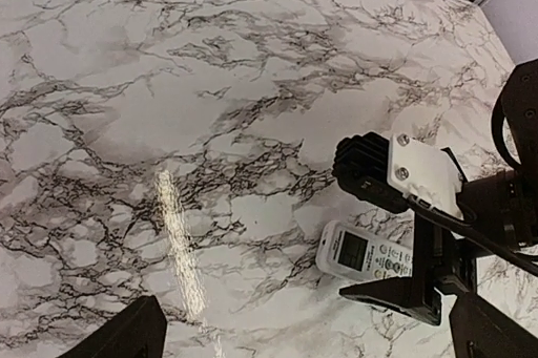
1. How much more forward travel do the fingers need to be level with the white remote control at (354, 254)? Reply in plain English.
In the gripper's forward direction, the gap from the tips to the white remote control at (354, 254) measures 0.17 meters.
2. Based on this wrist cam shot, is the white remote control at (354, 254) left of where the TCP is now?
no
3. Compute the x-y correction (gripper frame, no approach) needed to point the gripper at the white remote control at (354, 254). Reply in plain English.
Aligning the claw with the white remote control at (354, 254) in gripper coordinates takes 0.04 meters right and 0.13 meters down.
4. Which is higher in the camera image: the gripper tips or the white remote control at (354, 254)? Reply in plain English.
In the camera image, the white remote control at (354, 254) appears higher than the gripper tips.
